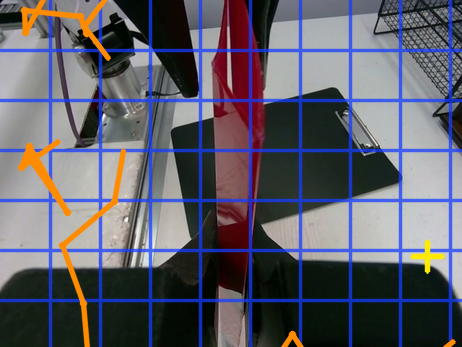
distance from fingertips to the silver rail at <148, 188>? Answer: 30.8 cm.
